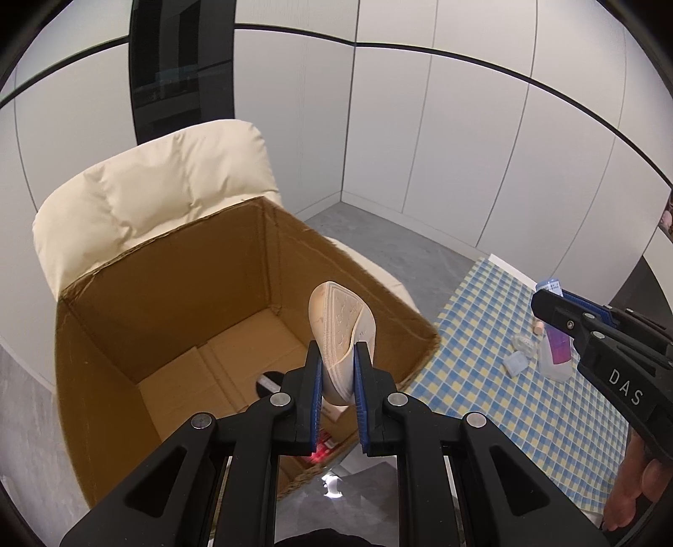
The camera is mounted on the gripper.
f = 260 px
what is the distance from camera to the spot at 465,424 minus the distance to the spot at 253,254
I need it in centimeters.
approximately -29.6 cm

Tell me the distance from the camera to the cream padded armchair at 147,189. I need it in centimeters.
approximately 35.5 cm

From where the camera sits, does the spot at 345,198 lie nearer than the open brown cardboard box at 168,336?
no

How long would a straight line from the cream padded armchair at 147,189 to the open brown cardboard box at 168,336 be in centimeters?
approximately 27.0 cm

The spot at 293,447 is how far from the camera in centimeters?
approximately 6.3 cm

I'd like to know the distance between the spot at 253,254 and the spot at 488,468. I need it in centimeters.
approximately 36.1 cm

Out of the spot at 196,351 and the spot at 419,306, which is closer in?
the spot at 196,351

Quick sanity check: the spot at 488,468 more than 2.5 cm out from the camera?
yes

